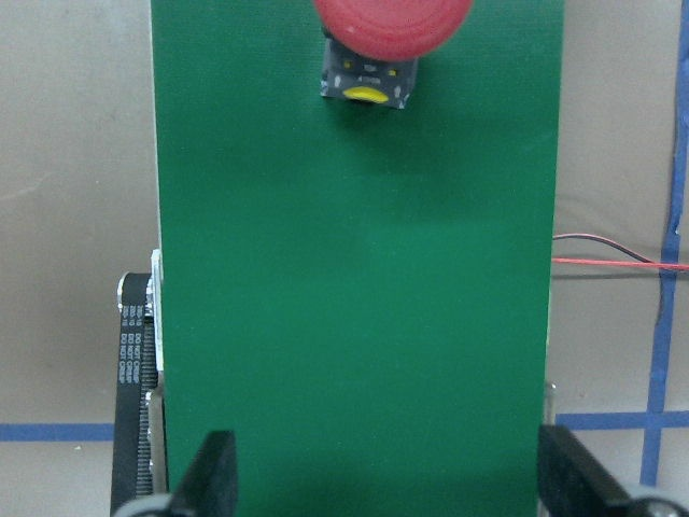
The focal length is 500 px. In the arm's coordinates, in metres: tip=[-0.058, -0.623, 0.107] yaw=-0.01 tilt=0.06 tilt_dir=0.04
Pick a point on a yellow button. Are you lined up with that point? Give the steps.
Yellow button: pixel (367, 94)
Spot straight below the gripper: (372, 401)
Offset right in the picture ≈ -0.003 m
Offset up in the picture ≈ 0.113 m
Picture right, in the arm's axes = (cos(yaw), sin(yaw)) = (cos(-0.01), sin(-0.01)) = (1.000, -0.010)
Picture up, in the arm's axes = (-sin(yaw), cos(yaw)) = (0.010, 1.000)
Move = offset right · picture right + offset up · picture up = -0.003 · (1.000, -0.010) + 0.113 · (0.010, 1.000) = (-0.002, 0.113) m
Goal = tip + move = (-0.058, -0.623) + (-0.002, 0.113) = (-0.060, -0.510) m
Distance to move = √((-0.002)² + 0.113²) = 0.113 m
Lined up (within 0.02 m)? 0.113 ≥ 0.02, so no
